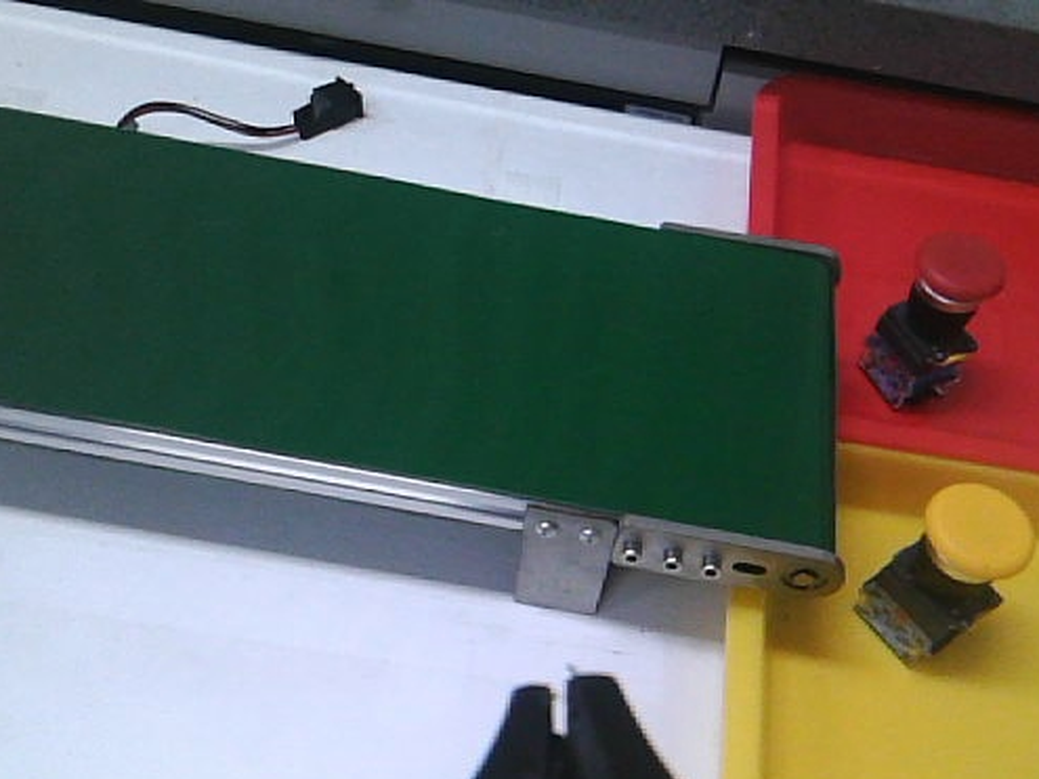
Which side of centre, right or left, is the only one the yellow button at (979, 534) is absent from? Left.
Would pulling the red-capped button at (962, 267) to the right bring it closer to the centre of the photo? No.
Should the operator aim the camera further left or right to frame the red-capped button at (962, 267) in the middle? Right.
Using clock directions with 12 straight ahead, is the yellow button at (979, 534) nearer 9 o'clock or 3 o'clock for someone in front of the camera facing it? 9 o'clock.
